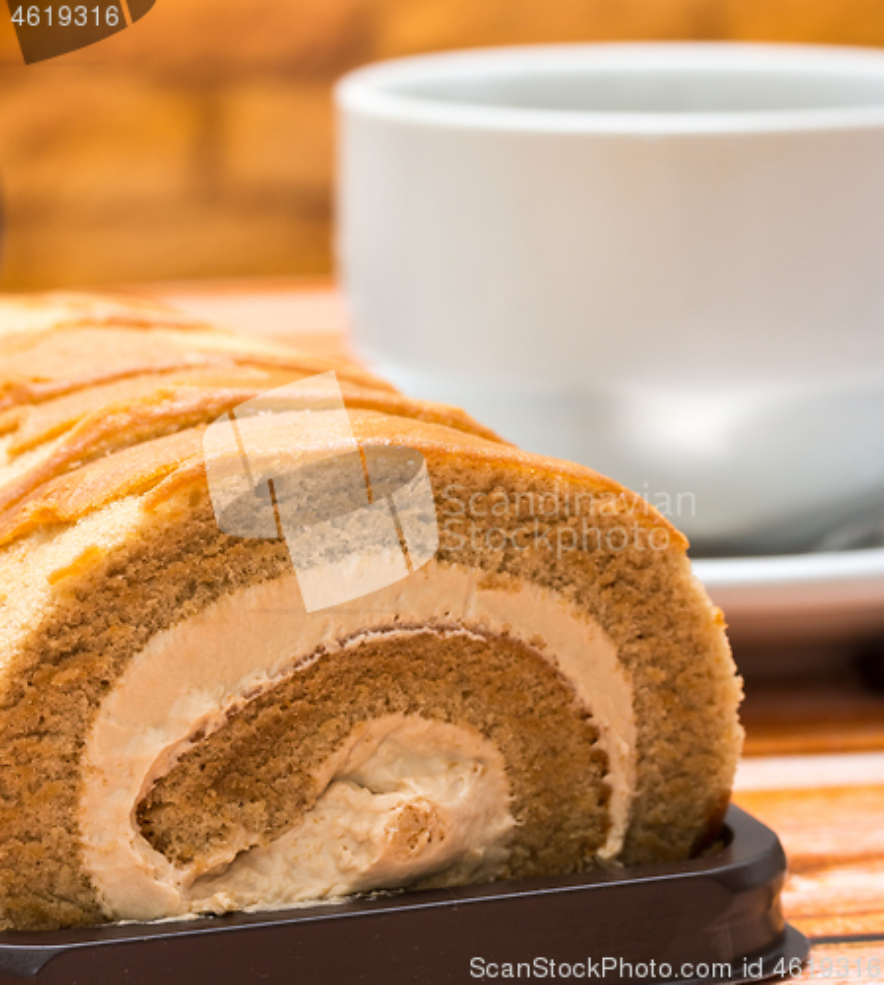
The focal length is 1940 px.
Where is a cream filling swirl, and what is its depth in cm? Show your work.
Pixel: (361, 771)
Endpoints: (81, 802), (625, 676)
Size in pixels = sqrt((625 - 81)^2 + (802 - 676)^2) = 558 px
True size: about 5.5 cm
Depth = focal length * true size / size in pixels = 1940 * 5.5 / 558 = 19.1 cm
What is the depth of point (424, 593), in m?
0.19
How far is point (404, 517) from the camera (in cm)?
19.0
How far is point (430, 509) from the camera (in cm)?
18.9
